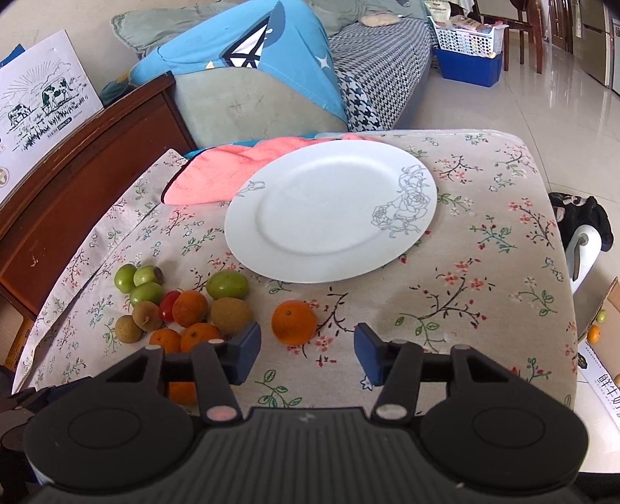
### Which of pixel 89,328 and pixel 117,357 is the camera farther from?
pixel 89,328

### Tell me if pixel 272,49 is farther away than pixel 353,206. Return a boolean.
true

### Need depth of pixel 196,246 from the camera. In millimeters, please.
300 mm

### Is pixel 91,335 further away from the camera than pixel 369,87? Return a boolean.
false

